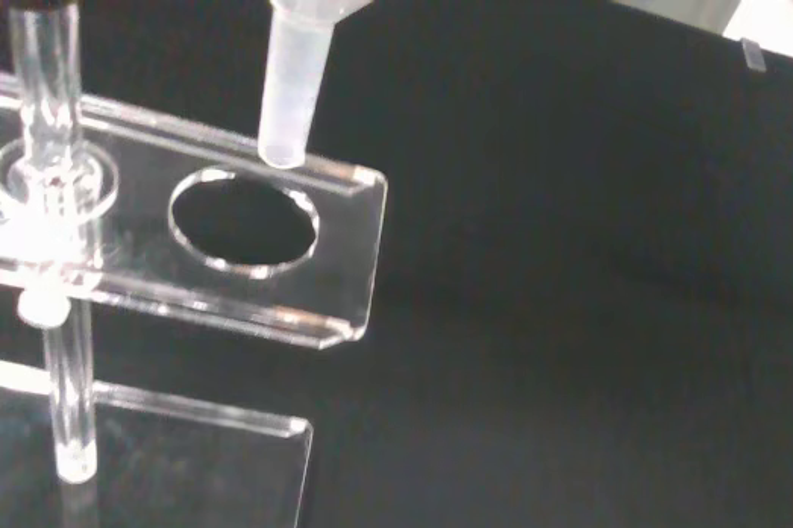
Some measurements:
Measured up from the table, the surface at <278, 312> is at 0.184 m.
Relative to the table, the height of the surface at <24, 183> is 0.188 m.
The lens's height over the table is 0.406 m.
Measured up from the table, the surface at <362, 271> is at 0.186 m.
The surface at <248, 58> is 0.000 m above the table.
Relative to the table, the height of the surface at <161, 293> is 0.182 m.
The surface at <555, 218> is 0.000 m above the table.
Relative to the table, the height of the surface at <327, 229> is 0.187 m.
